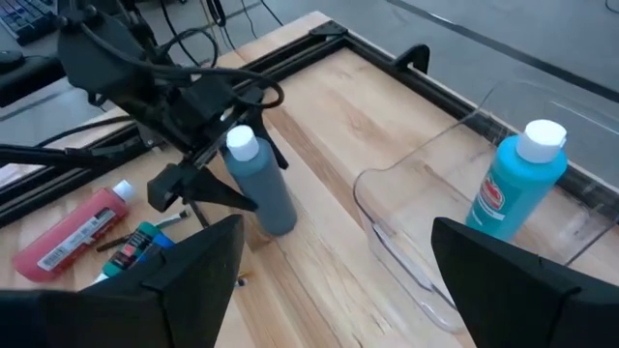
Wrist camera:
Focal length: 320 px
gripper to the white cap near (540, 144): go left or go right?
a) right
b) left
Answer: a
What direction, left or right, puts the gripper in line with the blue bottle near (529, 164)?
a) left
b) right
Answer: b
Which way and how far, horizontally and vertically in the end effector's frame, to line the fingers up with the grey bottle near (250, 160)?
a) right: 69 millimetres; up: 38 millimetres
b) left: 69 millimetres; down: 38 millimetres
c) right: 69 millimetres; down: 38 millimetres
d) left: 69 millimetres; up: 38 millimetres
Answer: b
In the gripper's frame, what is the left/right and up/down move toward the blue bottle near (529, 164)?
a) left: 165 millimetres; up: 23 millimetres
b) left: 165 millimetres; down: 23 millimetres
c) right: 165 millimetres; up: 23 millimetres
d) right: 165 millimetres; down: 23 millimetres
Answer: d
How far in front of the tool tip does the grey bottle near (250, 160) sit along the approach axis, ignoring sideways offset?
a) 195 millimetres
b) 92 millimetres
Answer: a
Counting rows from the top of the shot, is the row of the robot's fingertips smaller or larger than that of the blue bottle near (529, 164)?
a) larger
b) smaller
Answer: a
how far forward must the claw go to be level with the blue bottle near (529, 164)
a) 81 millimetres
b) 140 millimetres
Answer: b
